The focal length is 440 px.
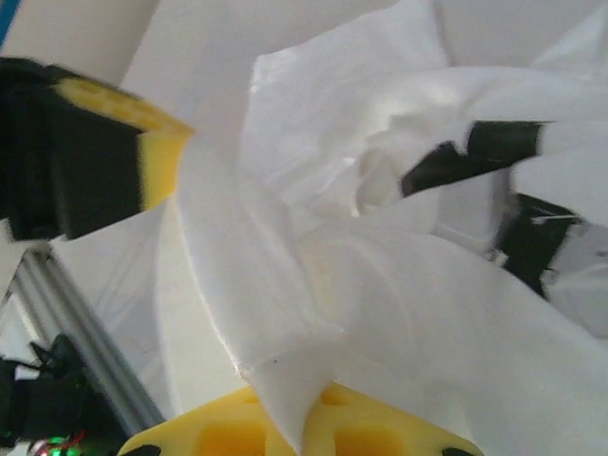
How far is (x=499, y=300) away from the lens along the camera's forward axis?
18.2cm

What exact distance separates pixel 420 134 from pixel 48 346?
516mm

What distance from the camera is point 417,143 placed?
284 millimetres

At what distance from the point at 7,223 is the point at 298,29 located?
1.023 ft

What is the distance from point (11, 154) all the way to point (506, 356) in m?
0.20

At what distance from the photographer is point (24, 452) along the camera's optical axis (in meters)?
0.52

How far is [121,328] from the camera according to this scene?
1.495 ft

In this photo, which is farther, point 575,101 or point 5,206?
point 575,101

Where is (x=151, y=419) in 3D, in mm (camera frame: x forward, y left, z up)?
(393, 139, -174)

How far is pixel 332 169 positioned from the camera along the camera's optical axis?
13.06 inches

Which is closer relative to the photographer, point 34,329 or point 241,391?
point 241,391

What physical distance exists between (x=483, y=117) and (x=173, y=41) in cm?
42.4

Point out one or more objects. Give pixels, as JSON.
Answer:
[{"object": "shirt", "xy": [443, 341]}]

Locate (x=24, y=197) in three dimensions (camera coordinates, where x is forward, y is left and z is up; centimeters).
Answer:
(16.7, 10.8, 1.2)

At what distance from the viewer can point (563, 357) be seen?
0.17 metres

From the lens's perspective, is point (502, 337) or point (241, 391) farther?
point (502, 337)

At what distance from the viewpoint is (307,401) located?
7.6 cm

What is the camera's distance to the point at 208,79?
1.542 ft
